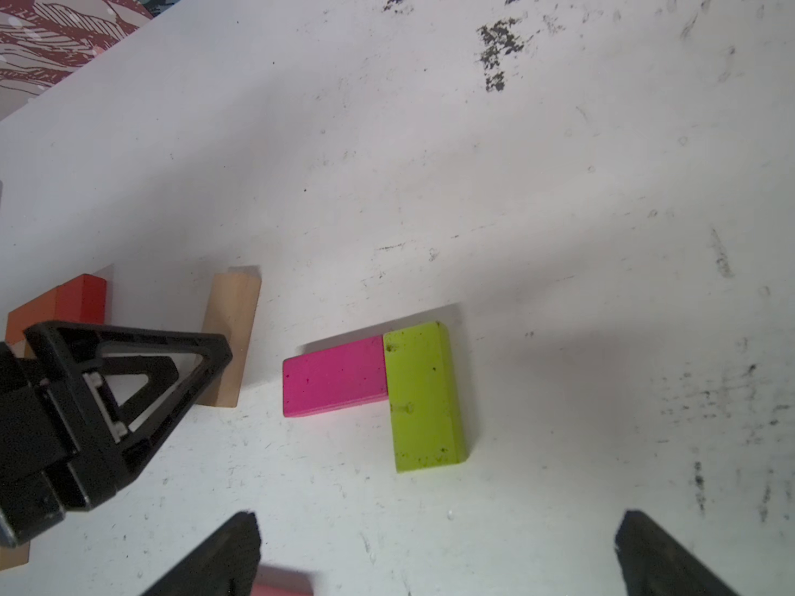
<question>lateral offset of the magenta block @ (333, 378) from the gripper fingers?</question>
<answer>Left 5.3 cm.</answer>
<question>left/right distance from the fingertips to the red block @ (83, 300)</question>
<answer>Left 26.3 cm.</answer>
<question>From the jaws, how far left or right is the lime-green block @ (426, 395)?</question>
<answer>Left 0.7 cm.</answer>
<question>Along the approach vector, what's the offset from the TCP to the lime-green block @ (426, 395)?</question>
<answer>Approximately 7.2 cm.</answer>
